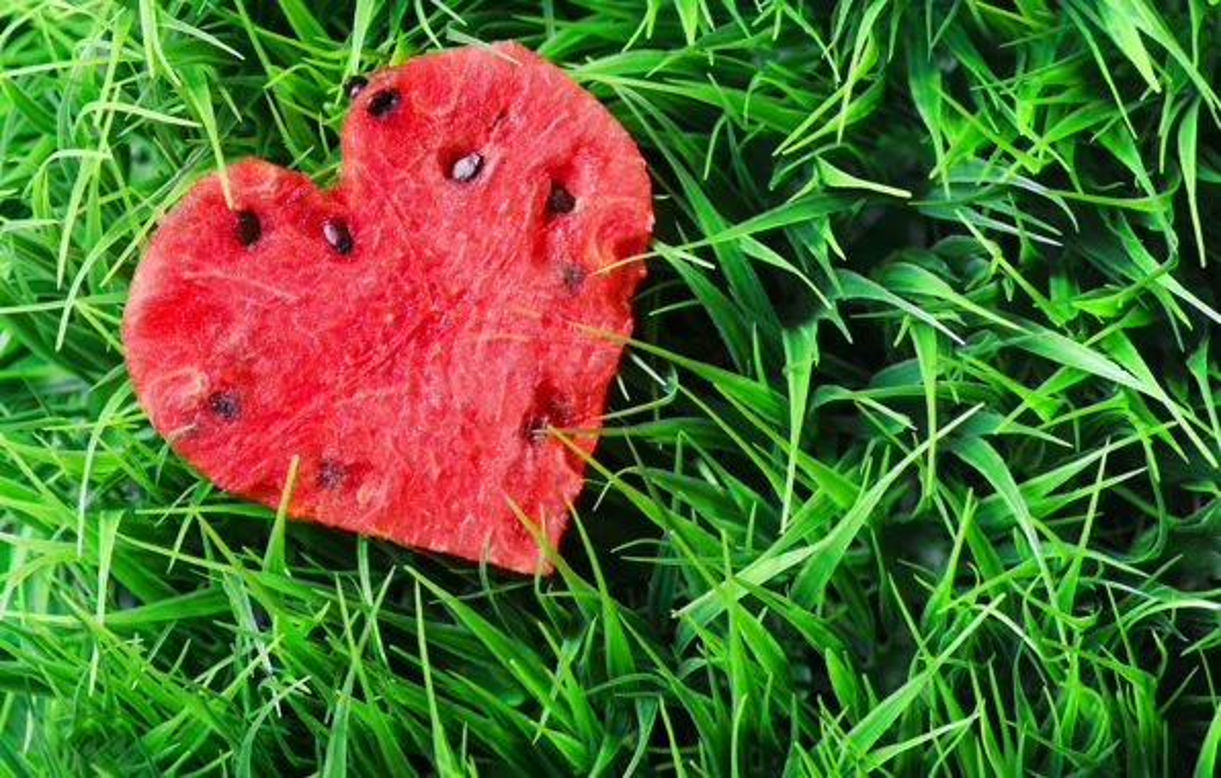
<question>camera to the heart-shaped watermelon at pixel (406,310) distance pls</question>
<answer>Roughly 58 cm.</answer>
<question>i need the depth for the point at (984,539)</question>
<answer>Roughly 57 cm.</answer>
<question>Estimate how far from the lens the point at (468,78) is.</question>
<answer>Roughly 58 cm.</answer>
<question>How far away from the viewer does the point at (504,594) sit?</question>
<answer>Roughly 59 cm.</answer>
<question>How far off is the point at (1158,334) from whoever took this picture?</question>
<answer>Roughly 59 cm.</answer>
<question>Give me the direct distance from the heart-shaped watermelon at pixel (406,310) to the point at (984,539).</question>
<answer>Roughly 17 cm.</answer>
